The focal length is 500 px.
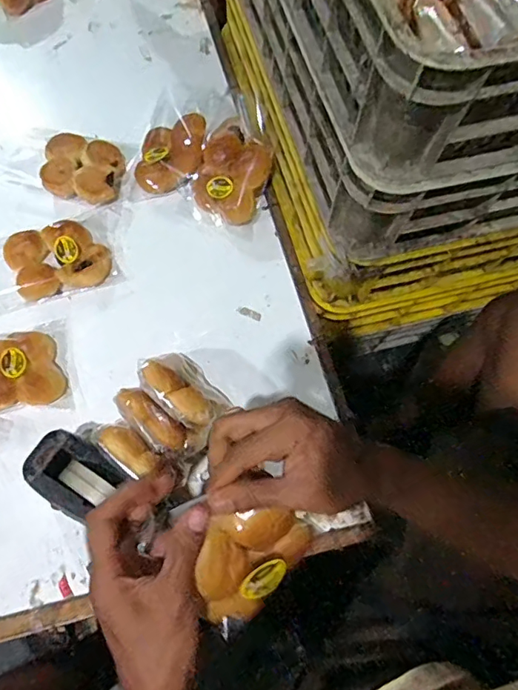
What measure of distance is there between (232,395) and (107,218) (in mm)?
330

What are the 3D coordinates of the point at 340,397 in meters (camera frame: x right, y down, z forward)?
(0.106, 0.070, 0.668)

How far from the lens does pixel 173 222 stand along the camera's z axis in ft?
2.478

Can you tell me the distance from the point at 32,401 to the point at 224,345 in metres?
0.265

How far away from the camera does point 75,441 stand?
0.539 metres

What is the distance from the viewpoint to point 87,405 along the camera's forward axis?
2.151 feet

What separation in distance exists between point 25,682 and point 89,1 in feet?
3.570

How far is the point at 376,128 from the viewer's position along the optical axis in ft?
1.532

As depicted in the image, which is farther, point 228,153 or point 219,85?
point 219,85

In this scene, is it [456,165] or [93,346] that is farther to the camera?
[93,346]

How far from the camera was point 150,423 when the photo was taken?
55.7cm

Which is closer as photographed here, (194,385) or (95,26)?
(194,385)

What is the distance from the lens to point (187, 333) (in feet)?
2.323

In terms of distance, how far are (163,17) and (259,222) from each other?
0.475 meters

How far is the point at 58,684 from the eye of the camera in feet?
1.709

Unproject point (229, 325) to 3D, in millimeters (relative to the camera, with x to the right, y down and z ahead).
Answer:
(-44, -28, 717)

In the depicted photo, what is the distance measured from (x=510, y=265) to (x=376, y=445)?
35.5 cm

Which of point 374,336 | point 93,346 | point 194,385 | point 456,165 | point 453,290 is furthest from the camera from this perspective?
point 374,336

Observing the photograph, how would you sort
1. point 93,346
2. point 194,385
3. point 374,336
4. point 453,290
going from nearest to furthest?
1. point 194,385
2. point 93,346
3. point 453,290
4. point 374,336

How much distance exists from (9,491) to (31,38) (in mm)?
785

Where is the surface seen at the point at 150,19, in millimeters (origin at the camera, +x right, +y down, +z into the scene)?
(-200, -596, 918)

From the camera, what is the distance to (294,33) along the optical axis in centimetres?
56.6

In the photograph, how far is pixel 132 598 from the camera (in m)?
0.321
